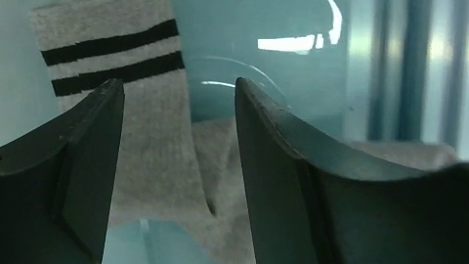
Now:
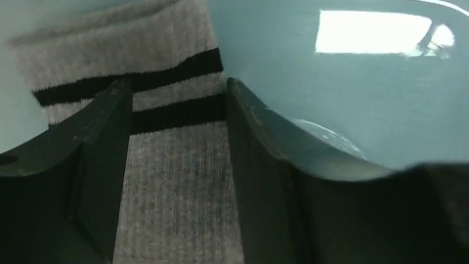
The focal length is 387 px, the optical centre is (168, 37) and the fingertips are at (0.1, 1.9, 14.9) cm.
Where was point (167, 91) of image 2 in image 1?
[140, 51]
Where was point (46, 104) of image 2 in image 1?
[51, 63]
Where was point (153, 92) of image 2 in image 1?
[130, 52]
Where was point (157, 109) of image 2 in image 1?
[133, 65]
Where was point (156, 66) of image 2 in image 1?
[132, 30]
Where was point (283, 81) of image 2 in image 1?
[218, 33]
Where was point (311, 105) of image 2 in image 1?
[238, 49]
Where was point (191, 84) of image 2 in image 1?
[157, 45]
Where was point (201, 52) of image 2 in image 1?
[163, 21]
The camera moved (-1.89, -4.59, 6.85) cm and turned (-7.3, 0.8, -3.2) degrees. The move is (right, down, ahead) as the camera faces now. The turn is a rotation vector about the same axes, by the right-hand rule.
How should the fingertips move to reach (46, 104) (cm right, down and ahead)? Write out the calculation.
Same point in image 1: (51, 63)
Lens distortion: small
Corrected for the turn = (51, 63) rotated by (7.3, -0.8, 3.2) degrees = (45, 7)
Disparity in y = 7 - 104 = -97 px
Pixels from centre = 7 - 37 = -30 px
Depth = (focal length * move down - pixels from centre * move ahead) / disparity = (387 * (-4.59) - (-30) * 6.85) / (-97) = (-1776.33 - (-205.5)) / (-97) = -1570.83 / (-97) = 16.2 cm
Right of the camera = (x - centre x) * depth / focal length = (46 - 168) * 16.2 / 387 = -5.1 cm
Down from the camera = (y - centre y) * depth / focal length = (104 - 37) * 16.2 / 387 = 2.8 cm
From the fingertips = (right, down, depth) - fingertips = (-5.1, 2.8, 16.2) - (0.1, 1.9, 14.9) = (-5.2, 0.9, 1.3) cm
Between the fingers? no
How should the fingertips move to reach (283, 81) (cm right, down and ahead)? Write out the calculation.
Same point in image 1: (218, 33)
Lens distortion: small
Corrected for the turn = (218, 33) rotated by (7.3, -0.8, 3.2) degrees = (214, -14)
Disparity in y = -14 - 81 = -95 px
Pixels from centre = -14 - 37 = -51 px
Depth = (focal length * move down - pixels from centre * move ahead) / disparity = (387 * (-4.59) - (-51) * 6.85) / (-95) = (-1776.33 - (-349.35)) / (-95) = -1426.98 / (-95) = 15.0 cm
Right of the camera = (x - centre x) * depth / focal length = (283 - 168) * 15.0 / 387 = 4.5 cm
Down from the camera = (y - centre y) * depth / focal length = (81 - 37) * 15.0 / 387 = 1.7 cm
From the fingertips = (right, down, depth) - fingertips = (4.5, 1.7, 15.0) - (0.1, 1.9, 14.9) = (4.4, -0.2, 0.1) cm
Between the fingers? maybe
